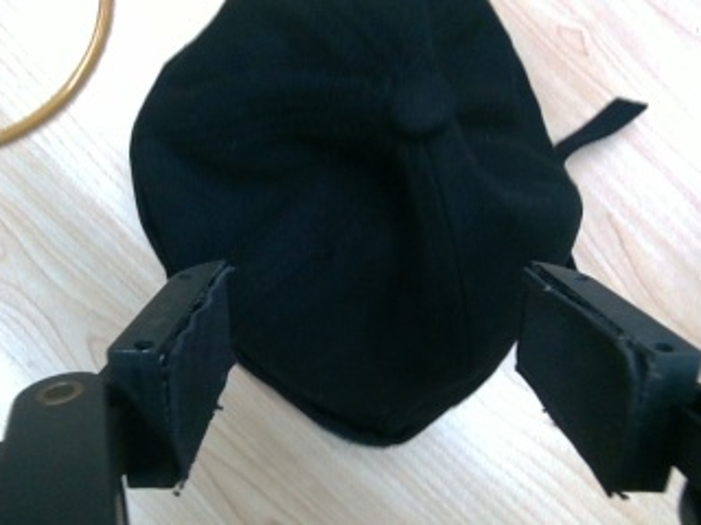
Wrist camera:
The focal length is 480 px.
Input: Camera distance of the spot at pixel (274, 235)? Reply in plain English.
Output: The spot at pixel (274, 235) is at a depth of 21.7 cm.
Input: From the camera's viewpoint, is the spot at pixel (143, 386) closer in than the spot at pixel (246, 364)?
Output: yes
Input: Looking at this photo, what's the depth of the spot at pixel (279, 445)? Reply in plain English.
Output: The depth at the spot at pixel (279, 445) is 21.8 cm.
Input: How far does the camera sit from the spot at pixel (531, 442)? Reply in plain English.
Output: From the lens, the spot at pixel (531, 442) is about 23.4 cm away.
